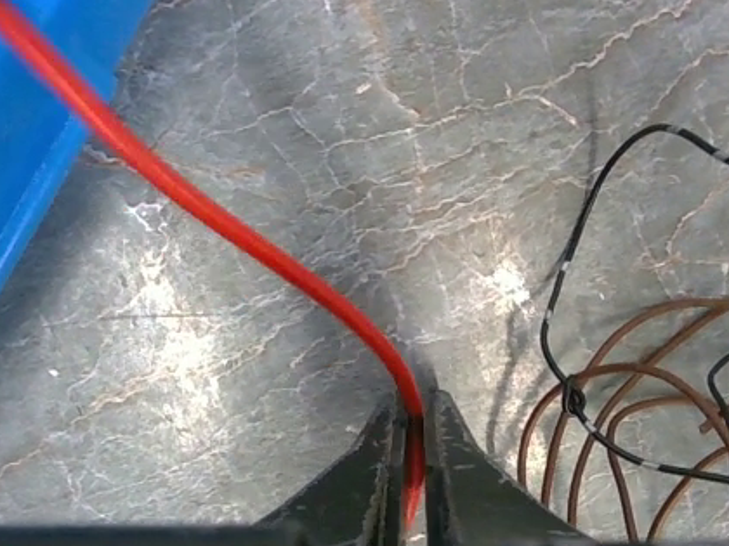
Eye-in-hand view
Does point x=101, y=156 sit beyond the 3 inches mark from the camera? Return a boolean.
true

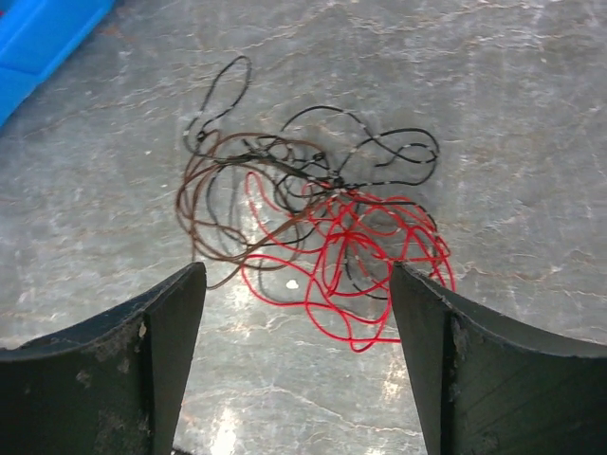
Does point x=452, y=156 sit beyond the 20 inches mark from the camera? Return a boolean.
false

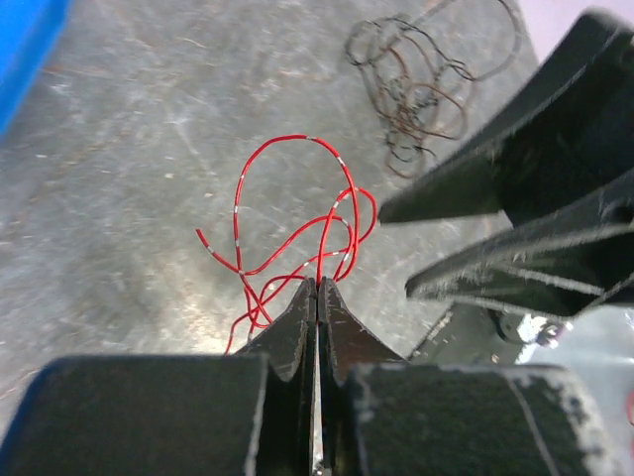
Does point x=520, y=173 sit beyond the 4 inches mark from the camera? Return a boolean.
true

